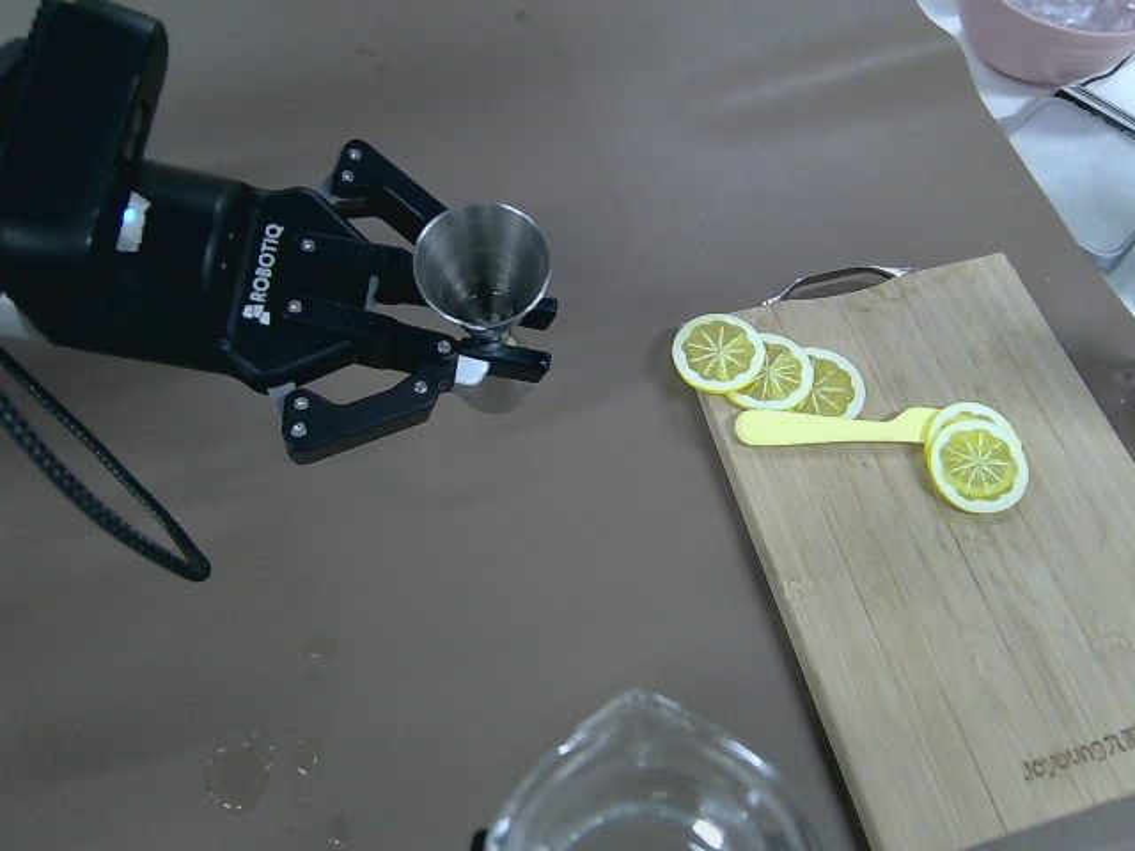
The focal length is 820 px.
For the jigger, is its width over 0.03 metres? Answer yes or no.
yes
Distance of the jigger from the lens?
about 0.311 metres
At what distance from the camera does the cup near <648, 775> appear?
about 0.427 metres
